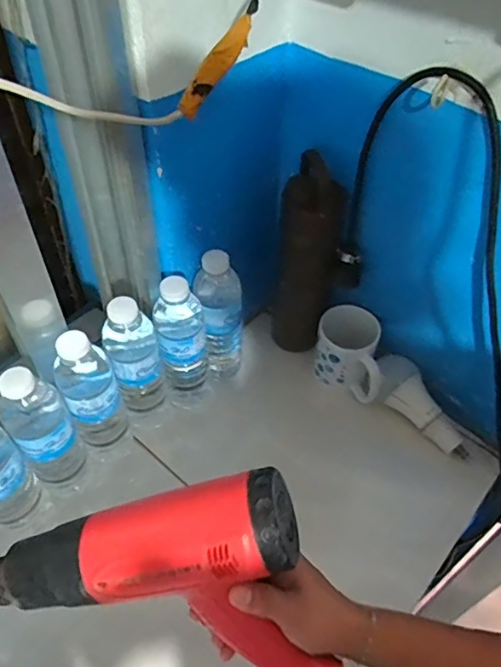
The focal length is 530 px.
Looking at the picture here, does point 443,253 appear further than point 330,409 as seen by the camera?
No

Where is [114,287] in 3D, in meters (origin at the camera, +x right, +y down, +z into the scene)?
(-0.178, -0.060, 0.687)

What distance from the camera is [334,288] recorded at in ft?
2.30

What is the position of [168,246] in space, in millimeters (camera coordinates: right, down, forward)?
(-92, -98, 591)

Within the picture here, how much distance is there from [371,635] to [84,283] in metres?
0.63

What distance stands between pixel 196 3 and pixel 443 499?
1.938 ft

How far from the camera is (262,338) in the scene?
2.606 feet

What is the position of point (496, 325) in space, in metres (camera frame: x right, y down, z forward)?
(0.268, -0.009, 0.573)

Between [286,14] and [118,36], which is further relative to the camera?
[286,14]

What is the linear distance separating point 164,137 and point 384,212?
0.26 m

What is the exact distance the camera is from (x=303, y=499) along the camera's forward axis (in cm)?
62.2

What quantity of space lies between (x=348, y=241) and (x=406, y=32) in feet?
0.77

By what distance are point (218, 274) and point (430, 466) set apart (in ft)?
1.18

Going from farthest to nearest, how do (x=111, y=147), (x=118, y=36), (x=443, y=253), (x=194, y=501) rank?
(x=443, y=253), (x=111, y=147), (x=118, y=36), (x=194, y=501)

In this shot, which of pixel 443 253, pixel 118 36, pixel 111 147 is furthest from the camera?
pixel 443 253

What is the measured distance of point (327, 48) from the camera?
1.778 feet

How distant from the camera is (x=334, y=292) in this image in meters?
0.71

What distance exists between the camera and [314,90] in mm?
579

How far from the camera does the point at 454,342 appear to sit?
649 mm

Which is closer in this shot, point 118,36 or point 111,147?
point 118,36

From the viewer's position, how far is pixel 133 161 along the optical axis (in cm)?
51.6

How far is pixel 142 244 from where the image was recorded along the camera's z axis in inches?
23.47

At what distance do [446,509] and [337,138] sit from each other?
0.46 meters
